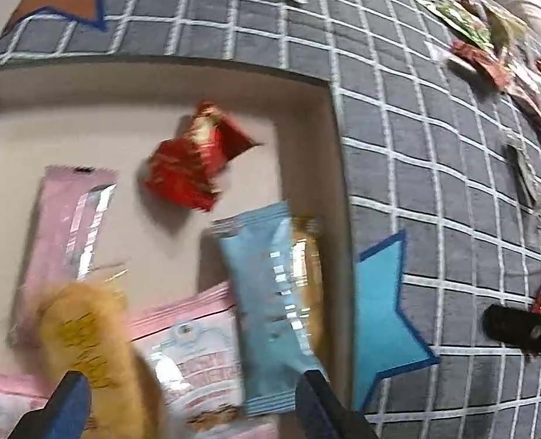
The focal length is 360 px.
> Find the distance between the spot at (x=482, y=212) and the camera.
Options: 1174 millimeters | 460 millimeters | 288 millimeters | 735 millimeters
288 millimeters
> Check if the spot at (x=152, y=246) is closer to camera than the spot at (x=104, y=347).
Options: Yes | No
No
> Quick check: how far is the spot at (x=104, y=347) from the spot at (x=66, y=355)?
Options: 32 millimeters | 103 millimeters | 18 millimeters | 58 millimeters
18 millimeters
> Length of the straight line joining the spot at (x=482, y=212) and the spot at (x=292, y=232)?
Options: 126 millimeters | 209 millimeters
209 millimeters
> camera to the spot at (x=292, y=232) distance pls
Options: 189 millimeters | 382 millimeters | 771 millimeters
189 millimeters
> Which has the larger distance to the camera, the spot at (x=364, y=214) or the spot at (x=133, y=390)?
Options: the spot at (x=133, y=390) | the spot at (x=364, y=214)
the spot at (x=364, y=214)
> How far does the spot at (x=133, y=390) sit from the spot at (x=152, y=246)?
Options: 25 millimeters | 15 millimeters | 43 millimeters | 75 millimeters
75 millimeters
